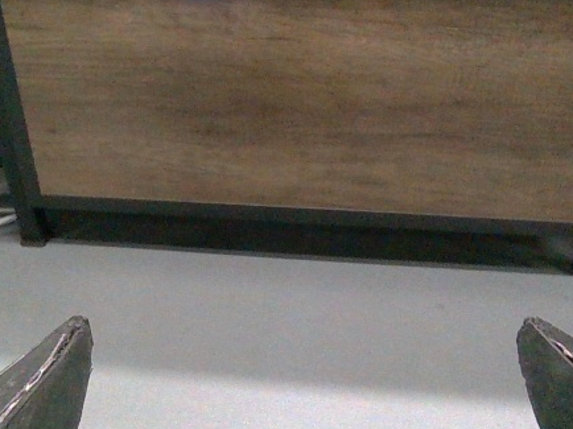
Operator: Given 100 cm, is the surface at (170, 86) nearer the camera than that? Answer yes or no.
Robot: Yes.
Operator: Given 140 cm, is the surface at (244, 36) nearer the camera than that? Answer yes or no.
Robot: Yes.
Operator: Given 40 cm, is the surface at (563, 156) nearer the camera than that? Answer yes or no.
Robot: No.
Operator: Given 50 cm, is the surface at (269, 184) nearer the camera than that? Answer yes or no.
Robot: No.
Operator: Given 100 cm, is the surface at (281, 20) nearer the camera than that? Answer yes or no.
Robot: Yes.
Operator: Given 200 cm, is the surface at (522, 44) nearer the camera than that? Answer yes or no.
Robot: Yes.
